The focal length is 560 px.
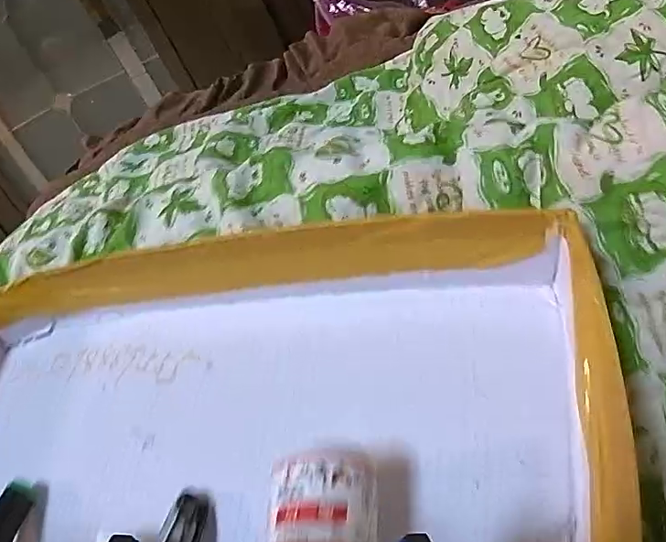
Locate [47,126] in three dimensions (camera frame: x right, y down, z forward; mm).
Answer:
(-607, -350, 1107)

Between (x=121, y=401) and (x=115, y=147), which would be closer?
(x=121, y=401)

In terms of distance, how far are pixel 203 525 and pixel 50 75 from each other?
1.111 meters

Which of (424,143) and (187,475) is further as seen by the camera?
(424,143)

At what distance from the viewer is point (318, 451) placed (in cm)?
16.5

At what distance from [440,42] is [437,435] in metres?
0.247

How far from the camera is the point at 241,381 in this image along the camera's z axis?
23.2 cm

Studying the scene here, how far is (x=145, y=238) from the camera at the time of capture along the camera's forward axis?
0.932 ft

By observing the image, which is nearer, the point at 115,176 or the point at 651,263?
the point at 651,263

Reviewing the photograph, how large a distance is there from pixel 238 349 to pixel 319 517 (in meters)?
0.107

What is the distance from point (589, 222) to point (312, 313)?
0.123 m

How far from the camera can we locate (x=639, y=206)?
191mm

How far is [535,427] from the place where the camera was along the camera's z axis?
7.32 inches

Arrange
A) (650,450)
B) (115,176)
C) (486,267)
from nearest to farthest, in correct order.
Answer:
(650,450) → (486,267) → (115,176)

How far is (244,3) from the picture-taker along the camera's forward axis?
902 millimetres

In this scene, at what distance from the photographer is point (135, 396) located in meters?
0.242

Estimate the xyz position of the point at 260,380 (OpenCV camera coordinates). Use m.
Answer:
(-0.030, 0.045, 0.230)

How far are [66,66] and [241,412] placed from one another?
104.7 cm

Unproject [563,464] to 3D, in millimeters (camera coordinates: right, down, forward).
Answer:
(81, 61, 173)

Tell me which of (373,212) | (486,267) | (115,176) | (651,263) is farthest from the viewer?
(115,176)

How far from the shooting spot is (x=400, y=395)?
208 mm

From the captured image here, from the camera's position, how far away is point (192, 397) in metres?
0.233

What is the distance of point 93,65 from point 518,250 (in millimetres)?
1043
